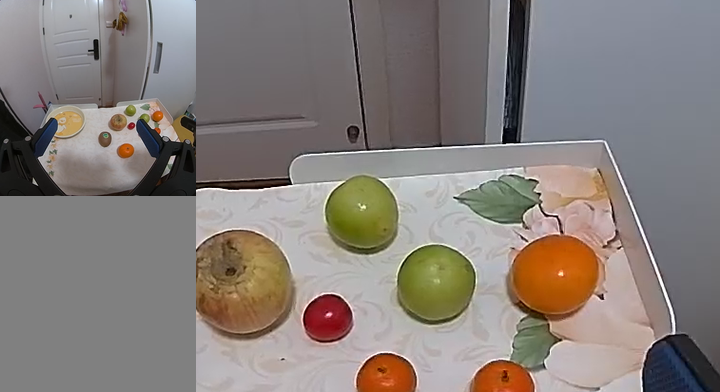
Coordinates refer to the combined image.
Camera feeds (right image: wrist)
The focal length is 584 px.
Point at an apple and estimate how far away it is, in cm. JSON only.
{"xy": [238, 283], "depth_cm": 35.9}
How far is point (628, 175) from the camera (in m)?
0.598
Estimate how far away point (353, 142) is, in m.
1.566
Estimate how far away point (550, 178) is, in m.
0.479
